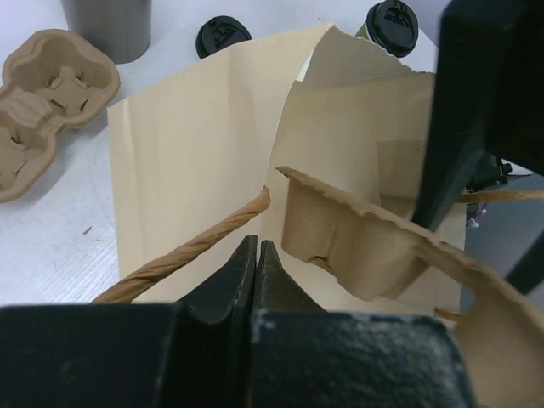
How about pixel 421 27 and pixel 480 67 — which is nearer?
pixel 480 67

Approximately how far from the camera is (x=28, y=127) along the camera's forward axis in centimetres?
35.8

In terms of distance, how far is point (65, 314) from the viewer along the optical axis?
0.033 metres

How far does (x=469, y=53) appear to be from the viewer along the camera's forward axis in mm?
113

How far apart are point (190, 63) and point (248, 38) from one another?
0.099 meters

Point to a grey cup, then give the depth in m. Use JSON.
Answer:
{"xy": [109, 25], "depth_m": 0.390}

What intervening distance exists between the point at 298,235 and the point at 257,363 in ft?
0.481

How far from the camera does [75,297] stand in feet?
1.266

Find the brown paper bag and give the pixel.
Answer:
(195,153)

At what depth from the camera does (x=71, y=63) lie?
411 millimetres

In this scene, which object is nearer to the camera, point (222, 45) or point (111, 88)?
point (111, 88)

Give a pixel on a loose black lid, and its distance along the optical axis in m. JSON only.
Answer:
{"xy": [223, 36], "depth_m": 0.500}

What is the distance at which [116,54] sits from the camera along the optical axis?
1.440 feet

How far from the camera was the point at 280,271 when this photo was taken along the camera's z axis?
4.03 inches

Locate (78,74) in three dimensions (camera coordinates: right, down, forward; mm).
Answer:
(-243, -169, 420)

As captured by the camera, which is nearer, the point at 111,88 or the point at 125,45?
the point at 111,88

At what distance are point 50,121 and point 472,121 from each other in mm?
407

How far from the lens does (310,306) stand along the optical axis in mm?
78

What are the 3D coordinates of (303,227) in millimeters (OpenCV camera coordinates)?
(17, 10, 173)

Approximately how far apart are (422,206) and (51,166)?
42.2 cm

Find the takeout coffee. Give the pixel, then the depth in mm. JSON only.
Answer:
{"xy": [393, 21], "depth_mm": 499}
